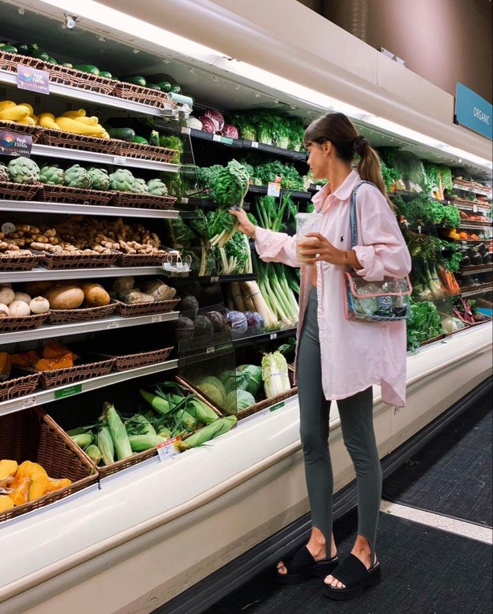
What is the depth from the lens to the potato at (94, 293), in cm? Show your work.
Edge pixels: (83, 298), (110, 298)
Physical span across the view ≈ 11.2 cm
Apparent span = 110 - 83 = 27 px
Focal length ≈ 590 px
Distance = focal length * physical span / apparent span = 590 * 11.2 / 27 = 244.7 cm
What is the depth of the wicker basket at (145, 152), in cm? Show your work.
Edge pixels: (113, 147), (179, 157)
Physical span across the view ≈ 29.4 cm
Apparent span = sqrt((179 - 113)^2 + (157 - 147)^2) = 67 px
Distance = focal length * physical span / apparent span = 590 * 29.4 / 67 = 258.9 cm
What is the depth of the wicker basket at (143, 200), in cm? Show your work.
Edge pixels: (111, 198), (175, 203)
Physical span across the view ≈ 28.1 cm
Apparent span = sqrt((175 - 111)^2 + (203 - 198)^2) = 64 px
Distance = focal length * physical span / apparent span = 590 * 28.1 / 64 = 259.0 cm
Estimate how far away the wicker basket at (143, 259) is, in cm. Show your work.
Edge pixels: (117, 261), (170, 256)
Physical span across the view ≈ 23.0 cm
Apparent span = sqrt((170 - 117)^2 + (261 - 256)^2) = 53 px
Distance = focal length * physical span / apparent span = 590 * 23.0 / 53 = 256.0 cm
